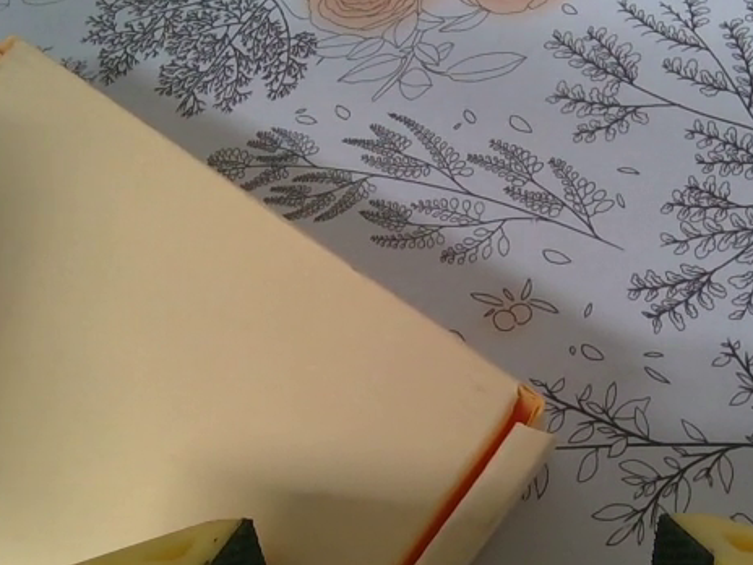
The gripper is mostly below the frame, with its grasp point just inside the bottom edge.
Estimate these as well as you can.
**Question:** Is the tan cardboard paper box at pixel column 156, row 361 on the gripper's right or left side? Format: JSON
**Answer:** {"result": "left"}

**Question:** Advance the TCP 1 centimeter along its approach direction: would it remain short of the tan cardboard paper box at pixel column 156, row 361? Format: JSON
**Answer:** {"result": true}

